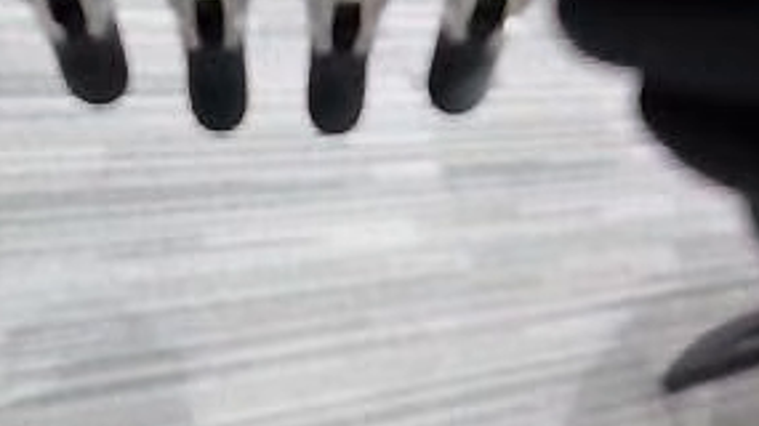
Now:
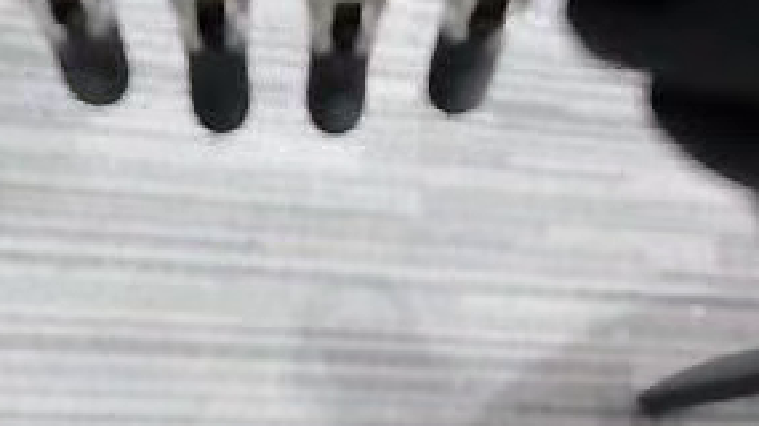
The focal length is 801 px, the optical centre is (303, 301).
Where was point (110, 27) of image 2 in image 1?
on the gripper
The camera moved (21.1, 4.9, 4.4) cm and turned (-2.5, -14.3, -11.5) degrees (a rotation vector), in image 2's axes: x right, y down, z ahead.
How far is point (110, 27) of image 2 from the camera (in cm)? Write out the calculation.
Same point in image 1: it moves with the camera, so can't triangulate
Depth ≈ 13.1 cm
